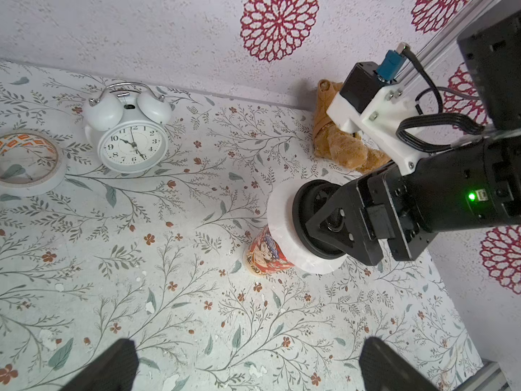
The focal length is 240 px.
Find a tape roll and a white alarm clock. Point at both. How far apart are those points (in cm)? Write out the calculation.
Tape roll: pixel (21, 160), depth: about 35.2 cm
White alarm clock: pixel (126, 115), depth: about 31.9 cm
Gap in the image plane: about 17.8 cm
Depth gap = 35.2 - 31.9 = 3.3 cm
Straight-line distance = sqrt(gap in the image plane^2 + depth gap^2) = sqrt(17.8^2 + 3.3^2) = 18.1 cm
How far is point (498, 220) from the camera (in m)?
0.145
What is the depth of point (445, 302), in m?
0.589
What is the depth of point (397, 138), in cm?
18.7
